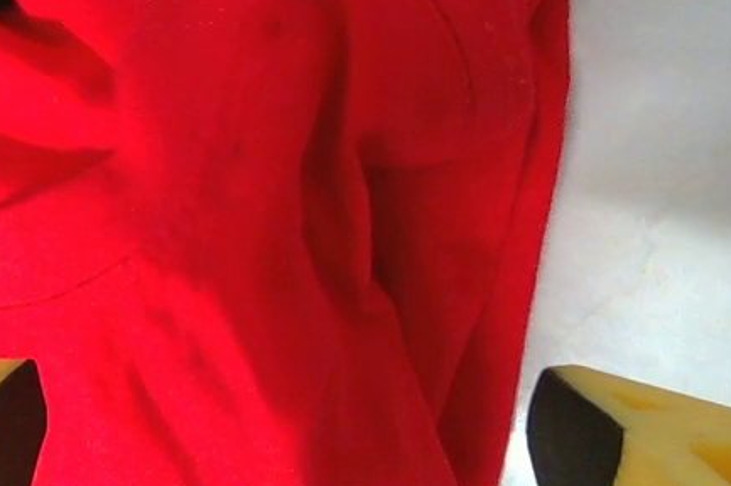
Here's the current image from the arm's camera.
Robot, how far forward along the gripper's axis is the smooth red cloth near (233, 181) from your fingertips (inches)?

1.1 inches

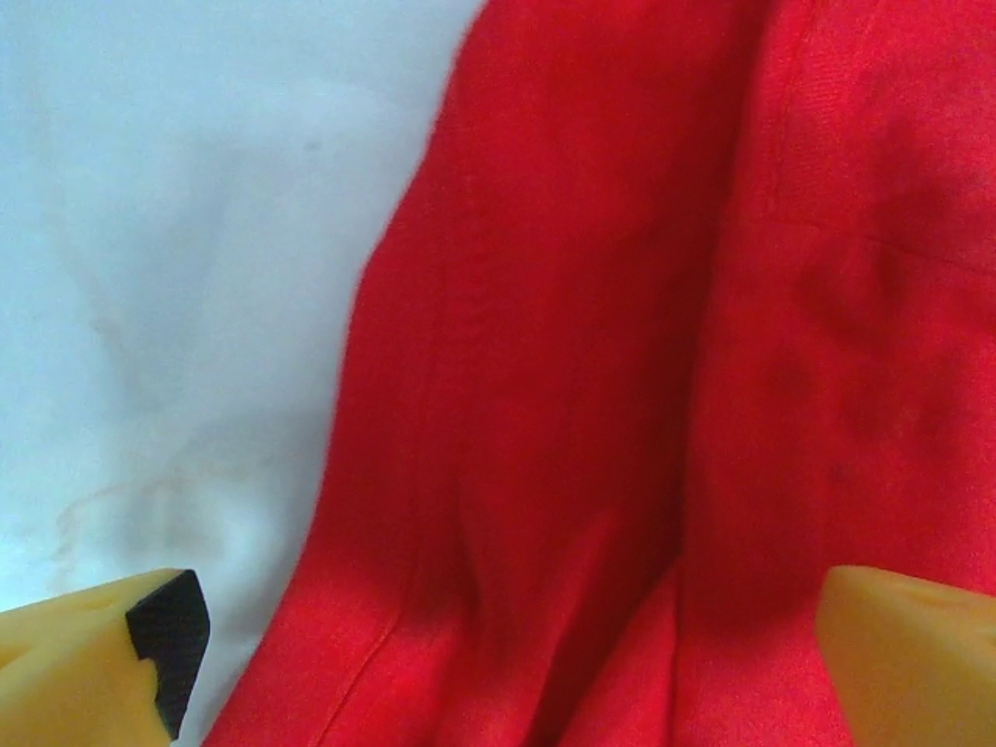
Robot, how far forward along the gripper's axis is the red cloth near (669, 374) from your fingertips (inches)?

0.8 inches

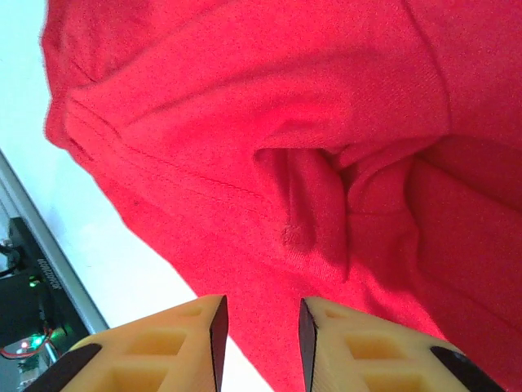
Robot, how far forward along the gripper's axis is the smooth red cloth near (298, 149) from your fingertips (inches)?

1.3 inches

